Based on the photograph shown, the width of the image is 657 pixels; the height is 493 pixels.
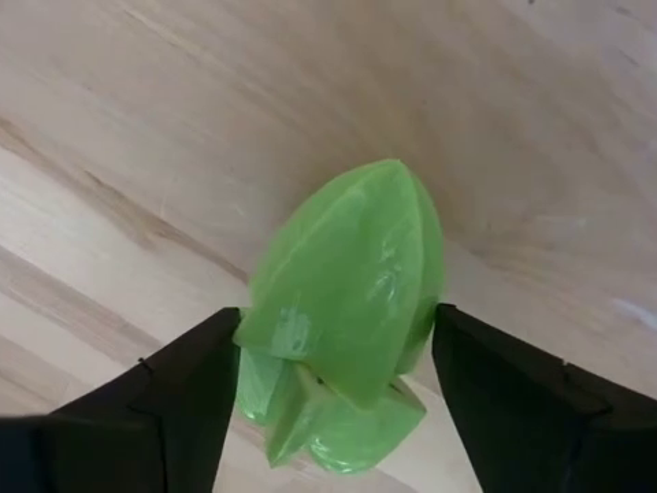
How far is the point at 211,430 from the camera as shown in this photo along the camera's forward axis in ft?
0.259

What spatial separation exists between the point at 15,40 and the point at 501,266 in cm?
14.2

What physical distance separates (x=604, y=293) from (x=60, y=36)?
0.158 m

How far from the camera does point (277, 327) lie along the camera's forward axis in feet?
0.320

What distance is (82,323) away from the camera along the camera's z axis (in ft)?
0.518

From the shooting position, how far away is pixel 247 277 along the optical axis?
0.137 m

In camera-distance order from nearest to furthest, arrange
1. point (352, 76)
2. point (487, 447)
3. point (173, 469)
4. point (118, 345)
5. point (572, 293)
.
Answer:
point (173, 469), point (487, 447), point (352, 76), point (572, 293), point (118, 345)

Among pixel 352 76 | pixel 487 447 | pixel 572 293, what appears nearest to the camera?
pixel 487 447

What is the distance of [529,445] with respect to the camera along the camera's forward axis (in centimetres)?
7.1

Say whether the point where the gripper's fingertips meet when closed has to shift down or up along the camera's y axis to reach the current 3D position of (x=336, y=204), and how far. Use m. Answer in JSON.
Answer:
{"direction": "up", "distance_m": 0.028}

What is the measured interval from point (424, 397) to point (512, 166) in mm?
84

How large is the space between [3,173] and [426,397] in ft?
0.511

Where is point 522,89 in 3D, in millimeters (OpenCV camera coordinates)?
(43, -35, 102)

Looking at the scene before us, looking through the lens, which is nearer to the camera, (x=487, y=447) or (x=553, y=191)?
(x=487, y=447)

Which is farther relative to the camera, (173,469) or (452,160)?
(452,160)

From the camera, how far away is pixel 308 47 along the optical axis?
0.101 metres

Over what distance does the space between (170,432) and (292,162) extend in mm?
75

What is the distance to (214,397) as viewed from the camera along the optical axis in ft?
0.262

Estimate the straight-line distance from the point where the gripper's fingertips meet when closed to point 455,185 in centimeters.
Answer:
4.6

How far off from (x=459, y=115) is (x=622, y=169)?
4.0 cm

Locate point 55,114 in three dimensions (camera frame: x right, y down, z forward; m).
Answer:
(-0.076, -0.037, 0.117)

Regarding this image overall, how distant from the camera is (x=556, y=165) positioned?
110 millimetres

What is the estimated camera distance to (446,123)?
10.7 centimetres

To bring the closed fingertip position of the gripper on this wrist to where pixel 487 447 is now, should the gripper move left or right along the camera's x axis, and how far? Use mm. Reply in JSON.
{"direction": "right", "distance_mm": 28}

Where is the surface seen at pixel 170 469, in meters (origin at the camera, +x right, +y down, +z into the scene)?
(-0.023, 0.032, 0.061)

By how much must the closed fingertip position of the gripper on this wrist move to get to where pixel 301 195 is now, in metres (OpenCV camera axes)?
(-0.009, -0.033, 0.011)
